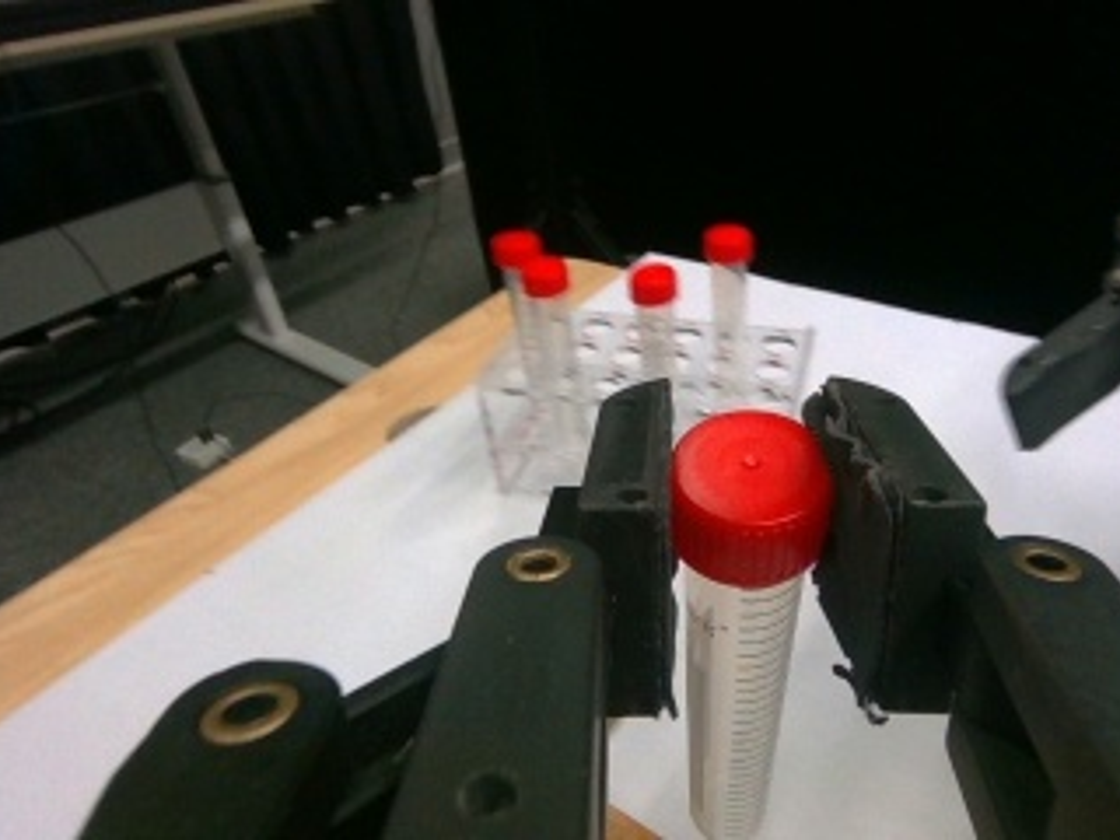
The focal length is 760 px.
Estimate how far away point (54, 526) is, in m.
1.299
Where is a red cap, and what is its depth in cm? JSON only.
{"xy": [750, 474], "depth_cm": 8.5}
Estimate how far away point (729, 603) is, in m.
0.088
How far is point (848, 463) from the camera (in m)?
0.083
